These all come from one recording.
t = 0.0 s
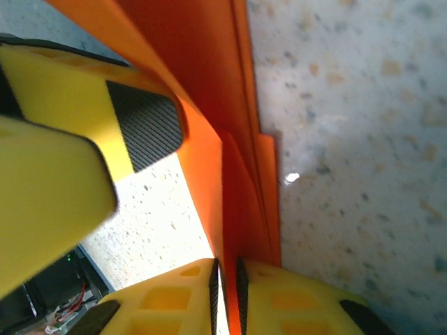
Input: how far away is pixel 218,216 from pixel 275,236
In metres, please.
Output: 0.018 meters
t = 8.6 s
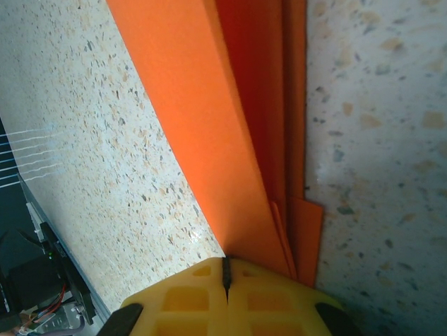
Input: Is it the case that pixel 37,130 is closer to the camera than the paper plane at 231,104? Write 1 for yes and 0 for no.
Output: 0
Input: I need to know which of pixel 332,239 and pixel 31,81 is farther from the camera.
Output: pixel 31,81
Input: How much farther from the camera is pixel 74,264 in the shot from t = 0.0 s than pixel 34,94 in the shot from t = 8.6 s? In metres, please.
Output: 0.165 meters
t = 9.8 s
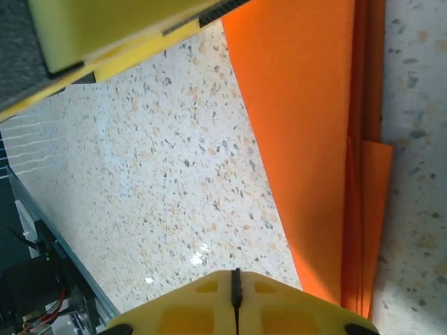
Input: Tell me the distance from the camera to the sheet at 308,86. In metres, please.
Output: 0.088 meters
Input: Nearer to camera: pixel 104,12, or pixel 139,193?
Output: pixel 104,12
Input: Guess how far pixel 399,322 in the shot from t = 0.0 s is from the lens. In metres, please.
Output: 0.058 meters
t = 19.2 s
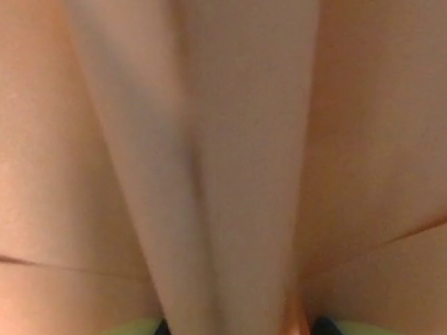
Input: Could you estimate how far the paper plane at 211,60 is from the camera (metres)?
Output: 0.070 meters
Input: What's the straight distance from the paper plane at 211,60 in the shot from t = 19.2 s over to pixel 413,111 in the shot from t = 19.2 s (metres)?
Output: 0.030 meters
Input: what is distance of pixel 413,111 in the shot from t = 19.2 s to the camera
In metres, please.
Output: 0.075 meters
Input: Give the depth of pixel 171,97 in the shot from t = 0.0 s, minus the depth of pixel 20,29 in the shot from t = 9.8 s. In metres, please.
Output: 0.032 meters
